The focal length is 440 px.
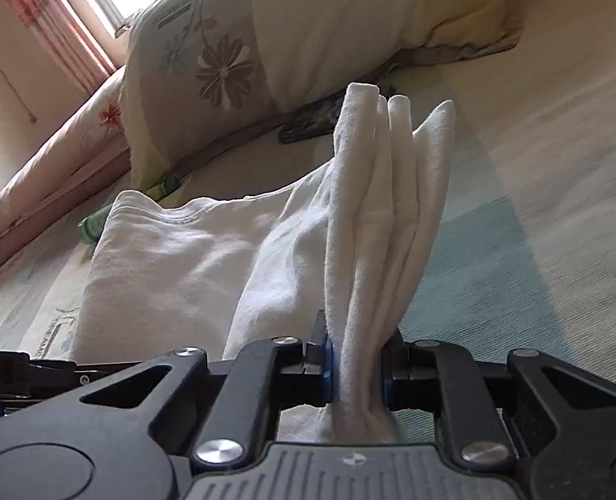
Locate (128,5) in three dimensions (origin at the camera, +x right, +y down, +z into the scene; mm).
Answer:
(-1210, -1542, 2434)

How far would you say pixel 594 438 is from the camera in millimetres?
52

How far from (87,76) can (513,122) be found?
2.87m

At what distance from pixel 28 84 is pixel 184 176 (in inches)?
100.35

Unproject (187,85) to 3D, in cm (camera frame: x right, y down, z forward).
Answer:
(-18.8, -24.5, 63.3)

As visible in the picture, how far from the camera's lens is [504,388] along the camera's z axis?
0.08m

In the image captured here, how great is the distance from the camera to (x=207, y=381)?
83 mm

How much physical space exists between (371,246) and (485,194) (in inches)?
8.37

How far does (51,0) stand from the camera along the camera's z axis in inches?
82.48

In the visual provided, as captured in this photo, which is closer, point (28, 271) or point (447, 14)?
point (447, 14)

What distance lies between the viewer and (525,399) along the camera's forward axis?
0.238ft

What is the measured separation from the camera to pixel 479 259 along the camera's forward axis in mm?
261

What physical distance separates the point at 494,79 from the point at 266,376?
1.411ft

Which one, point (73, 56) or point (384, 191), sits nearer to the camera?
point (384, 191)

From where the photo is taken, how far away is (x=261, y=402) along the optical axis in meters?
0.07

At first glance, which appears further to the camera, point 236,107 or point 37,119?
point 37,119

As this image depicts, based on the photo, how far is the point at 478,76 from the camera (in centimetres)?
43.2

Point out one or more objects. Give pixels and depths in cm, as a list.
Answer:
- floral pillow (321, 9): 52.3 cm
